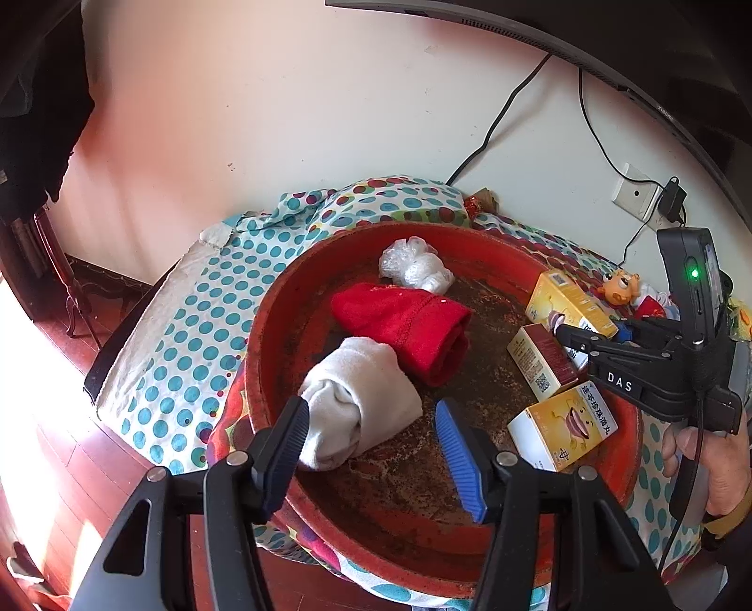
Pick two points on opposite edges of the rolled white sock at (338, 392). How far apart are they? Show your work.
True span ≈ 5.4 cm
Edges: (321, 361), (369, 449)
Apparent span = √((369 − 321)² + (449 − 361)²) = 100 px
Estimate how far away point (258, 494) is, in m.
0.064
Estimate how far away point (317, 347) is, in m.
0.212
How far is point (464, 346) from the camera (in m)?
0.192
